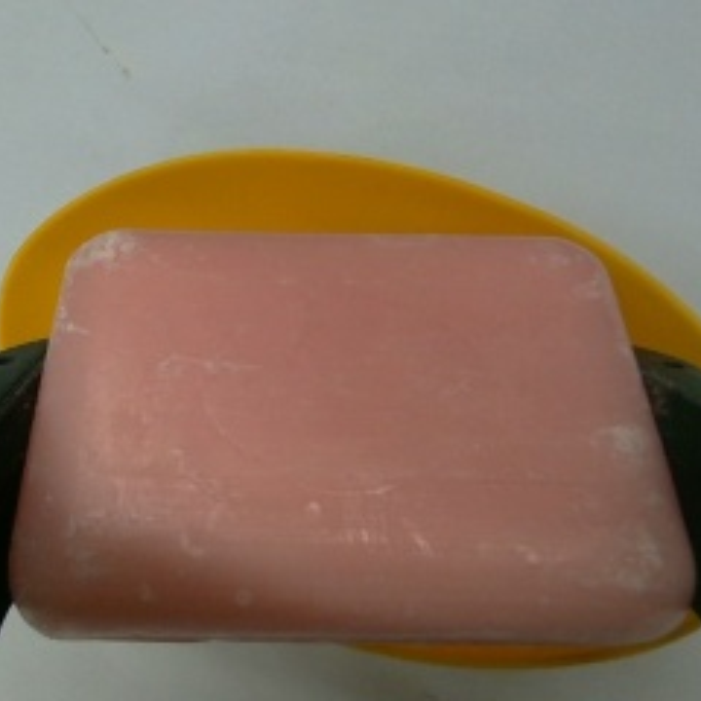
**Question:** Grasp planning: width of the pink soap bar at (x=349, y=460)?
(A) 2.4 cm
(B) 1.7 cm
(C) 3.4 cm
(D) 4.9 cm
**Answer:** D

